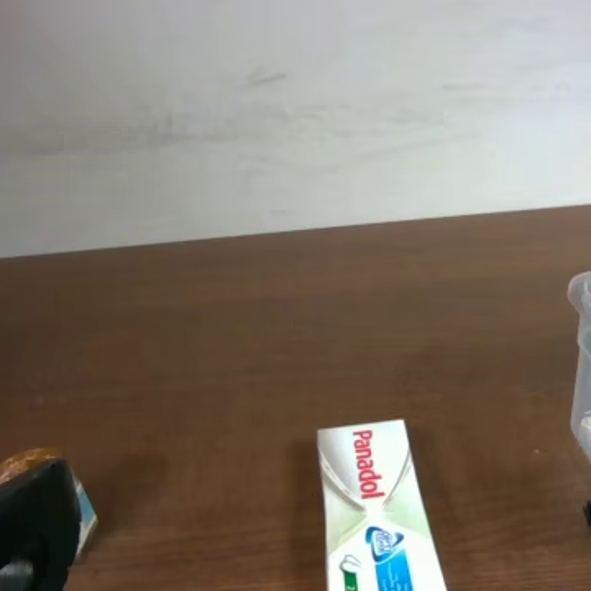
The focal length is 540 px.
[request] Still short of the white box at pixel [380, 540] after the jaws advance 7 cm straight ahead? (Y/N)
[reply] Y.
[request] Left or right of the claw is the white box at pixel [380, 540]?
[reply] That's right.
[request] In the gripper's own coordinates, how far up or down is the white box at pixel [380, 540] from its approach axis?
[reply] Shift 13.0 cm down to line up.
